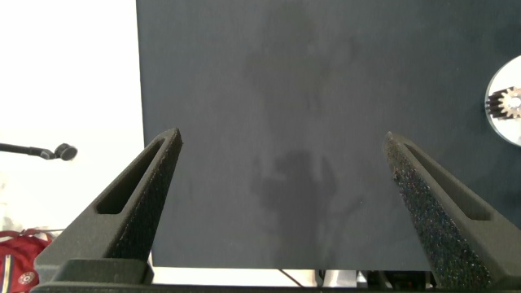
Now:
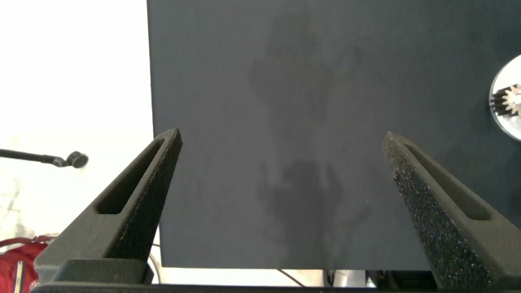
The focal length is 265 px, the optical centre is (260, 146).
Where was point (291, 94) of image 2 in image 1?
[286, 91]
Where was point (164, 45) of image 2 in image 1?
[155, 38]
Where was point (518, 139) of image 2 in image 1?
[511, 142]
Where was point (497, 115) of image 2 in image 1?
[492, 117]
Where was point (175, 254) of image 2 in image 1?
[166, 253]
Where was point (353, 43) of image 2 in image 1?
[351, 40]
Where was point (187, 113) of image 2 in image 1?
[179, 109]
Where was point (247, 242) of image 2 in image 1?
[239, 241]
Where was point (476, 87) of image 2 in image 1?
[472, 88]
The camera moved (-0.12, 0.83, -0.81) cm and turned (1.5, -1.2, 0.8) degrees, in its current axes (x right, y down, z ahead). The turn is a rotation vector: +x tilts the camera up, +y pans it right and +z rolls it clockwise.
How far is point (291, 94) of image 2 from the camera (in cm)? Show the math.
Same point in image 1: (286, 91)
Lens distortion: small
With the camera's turn undone = (286, 91) rotated by (-1.5, 1.2, -0.8) degrees = (291, 98)
Parallax in y = 98 - 94 = 4 px, too small to triangulate
Depth by eye ≈ 42.4 cm
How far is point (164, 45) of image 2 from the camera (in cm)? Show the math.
Same point in image 1: (155, 38)
Lens distortion: small
With the camera's turn undone = (155, 38) rotated by (-1.5, 1.2, -0.8) degrees = (161, 48)
Parallax in x = 161 - 164 = -3 px, too small to triangulate
Depth by eye ≈ 45.8 cm
